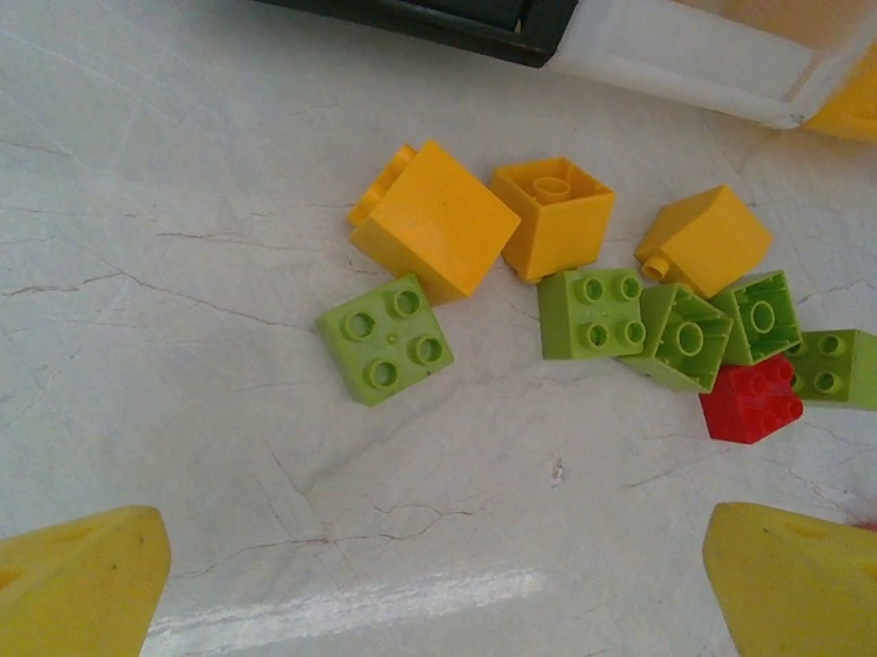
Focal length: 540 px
Which way, and how far, should the hand shift sideways to be centered on the lime green brick located at <589, 307>? A rough figure will do. Use a full sentence.
I need to move sideways to line up with the lime green brick located at <589, 307>, and the move is 6 centimetres to the right.
Relative to where the hand is now, is the yellow brick located at <705, 240> left or right? Use a full sentence.
The side of the gripper that the yellow brick located at <705, 240> is on is the right.
What's the z-distance of the yellow brick located at <705, 240> from the camera? A rough figure will do. Use a full sentence.
The yellow brick located at <705, 240> appears at a camera distance of 20 centimetres.
how far to the lime green lego located at <385, 338> from the fingertips
A rough figure will do. Use a full sentence.
The distance from the fingertips to the lime green lego located at <385, 338> is 8 centimetres.
Looking through the wrist camera, do I go up or down to face the yellow brick located at <705, 240> head-on? Use a full sentence.
Judging by the wrist camera, the tool tip reaches alignment with the yellow brick located at <705, 240> by moving up.
